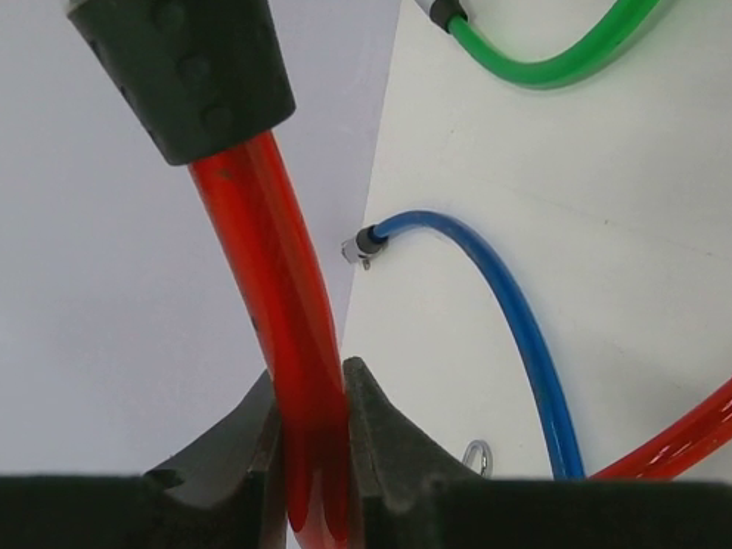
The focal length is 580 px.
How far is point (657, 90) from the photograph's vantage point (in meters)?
0.23

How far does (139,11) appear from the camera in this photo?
63 millimetres

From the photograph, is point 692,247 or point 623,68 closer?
point 692,247

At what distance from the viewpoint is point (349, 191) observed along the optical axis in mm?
582

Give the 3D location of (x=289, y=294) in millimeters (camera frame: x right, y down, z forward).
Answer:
(-11, 3, 86)

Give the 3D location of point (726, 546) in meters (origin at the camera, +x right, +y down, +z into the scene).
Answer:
(0.020, 0.015, 0.033)

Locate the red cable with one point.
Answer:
[259,248]

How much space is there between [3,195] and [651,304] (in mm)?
520

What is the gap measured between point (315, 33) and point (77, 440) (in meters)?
0.48

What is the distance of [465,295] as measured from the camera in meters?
0.36

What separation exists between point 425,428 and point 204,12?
0.37 metres

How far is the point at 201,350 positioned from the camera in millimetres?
589

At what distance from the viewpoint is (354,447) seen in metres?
0.09

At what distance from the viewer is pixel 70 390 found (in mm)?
563

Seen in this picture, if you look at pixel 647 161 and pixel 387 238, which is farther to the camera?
pixel 387 238

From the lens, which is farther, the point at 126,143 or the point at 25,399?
the point at 25,399

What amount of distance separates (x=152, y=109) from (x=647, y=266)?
0.674ft

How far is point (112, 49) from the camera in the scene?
0.07 m
